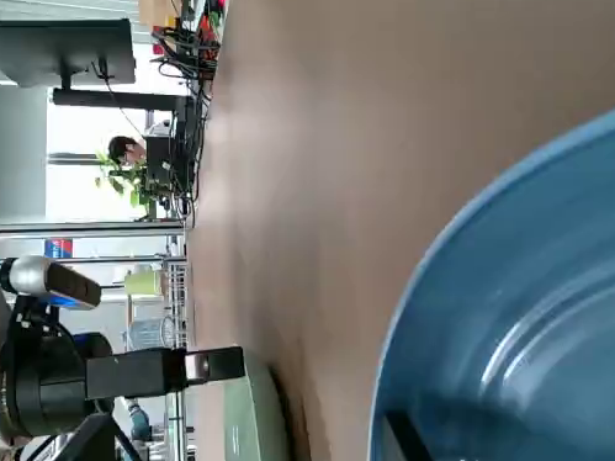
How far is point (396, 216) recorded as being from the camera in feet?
0.61

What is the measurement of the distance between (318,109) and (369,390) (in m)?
0.15

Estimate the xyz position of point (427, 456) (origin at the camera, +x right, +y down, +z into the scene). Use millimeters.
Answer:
(28, 53, 111)

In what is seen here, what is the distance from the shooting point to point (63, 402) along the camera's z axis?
329 millimetres

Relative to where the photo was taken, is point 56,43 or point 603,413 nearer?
point 603,413

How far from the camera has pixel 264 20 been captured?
401 millimetres

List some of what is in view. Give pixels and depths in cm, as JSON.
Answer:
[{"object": "blue IKEA plate", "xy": [549, 321], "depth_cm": 11.4}]

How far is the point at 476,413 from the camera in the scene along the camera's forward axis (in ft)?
0.44

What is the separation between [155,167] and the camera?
1.26m

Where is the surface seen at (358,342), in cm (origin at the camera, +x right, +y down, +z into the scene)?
(2.3, 5.2, 22.2)

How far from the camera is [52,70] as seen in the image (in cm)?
106.7

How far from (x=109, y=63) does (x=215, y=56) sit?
0.49 metres

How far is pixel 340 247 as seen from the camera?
24.1 centimetres

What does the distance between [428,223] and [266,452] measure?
219 mm

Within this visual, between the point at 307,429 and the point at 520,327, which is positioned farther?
the point at 307,429

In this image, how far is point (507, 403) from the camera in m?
0.13

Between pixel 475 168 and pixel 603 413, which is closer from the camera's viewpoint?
pixel 603 413

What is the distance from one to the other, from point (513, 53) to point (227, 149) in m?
0.53
